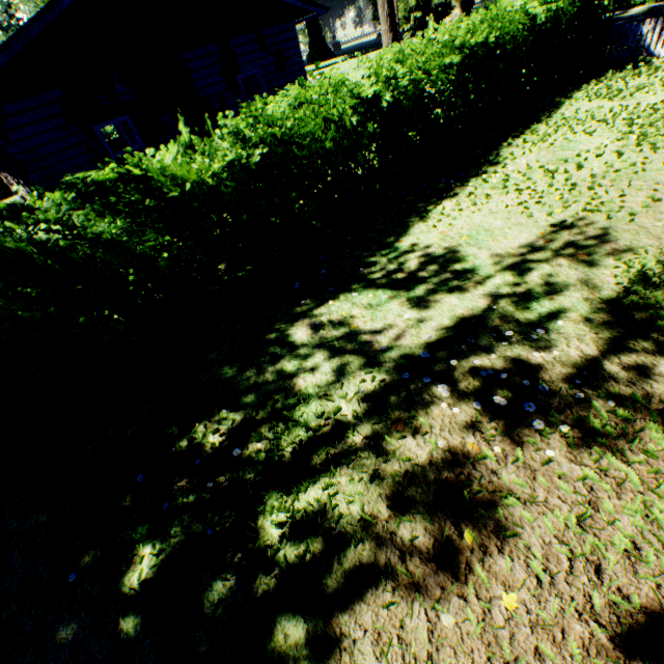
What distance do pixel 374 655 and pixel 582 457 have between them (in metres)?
2.14

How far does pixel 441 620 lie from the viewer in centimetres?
222

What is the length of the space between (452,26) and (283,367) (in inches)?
443

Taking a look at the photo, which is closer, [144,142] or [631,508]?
[631,508]

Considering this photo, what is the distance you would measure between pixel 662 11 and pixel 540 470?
31.7m

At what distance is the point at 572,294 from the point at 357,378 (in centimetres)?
280

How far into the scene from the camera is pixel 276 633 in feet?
7.75

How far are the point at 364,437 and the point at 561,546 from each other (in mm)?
1661

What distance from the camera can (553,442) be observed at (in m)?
2.84

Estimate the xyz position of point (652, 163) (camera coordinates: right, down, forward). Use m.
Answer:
(5.57, -2.93, 5.77)

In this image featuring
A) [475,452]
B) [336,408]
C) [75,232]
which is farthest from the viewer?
[75,232]

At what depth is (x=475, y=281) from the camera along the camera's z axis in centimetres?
462

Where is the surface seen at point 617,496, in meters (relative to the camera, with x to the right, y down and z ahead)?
(2.12, 1.22, 2.46)

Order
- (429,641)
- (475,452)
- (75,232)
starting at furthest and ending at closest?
(75,232) → (475,452) → (429,641)

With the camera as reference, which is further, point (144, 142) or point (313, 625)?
point (144, 142)

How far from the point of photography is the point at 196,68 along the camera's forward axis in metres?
10.4

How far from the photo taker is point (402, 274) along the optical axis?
5164 mm

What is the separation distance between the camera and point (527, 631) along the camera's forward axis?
2.11 metres

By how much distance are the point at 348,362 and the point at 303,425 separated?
3.18ft

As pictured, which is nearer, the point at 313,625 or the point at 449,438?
the point at 313,625

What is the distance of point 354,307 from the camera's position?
4.85m

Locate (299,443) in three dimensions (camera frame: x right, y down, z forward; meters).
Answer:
(-0.33, 1.13, 3.36)

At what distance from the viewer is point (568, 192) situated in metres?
5.74
